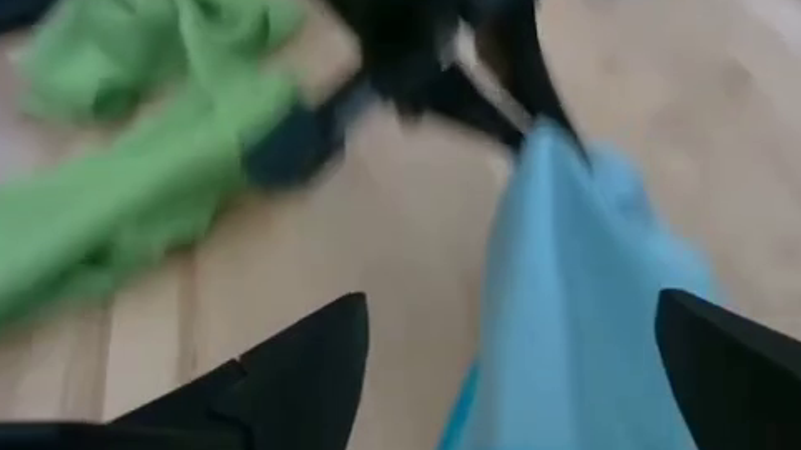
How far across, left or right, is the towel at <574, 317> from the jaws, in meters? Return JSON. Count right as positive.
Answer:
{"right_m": 0.029}
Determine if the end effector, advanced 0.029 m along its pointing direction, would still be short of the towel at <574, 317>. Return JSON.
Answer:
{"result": true}
